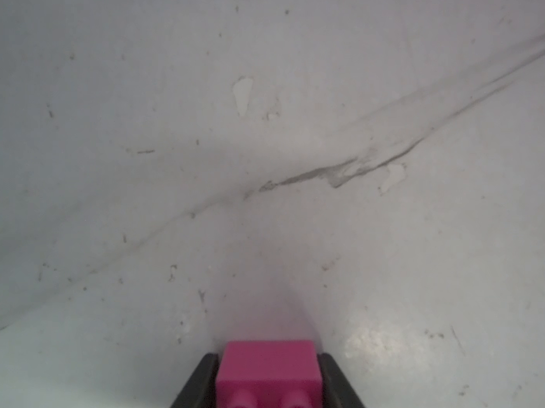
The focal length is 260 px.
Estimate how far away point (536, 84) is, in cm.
8.2
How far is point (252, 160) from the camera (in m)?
0.09
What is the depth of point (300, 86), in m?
0.08
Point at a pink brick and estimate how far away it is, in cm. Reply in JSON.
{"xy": [269, 382], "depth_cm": 7.5}
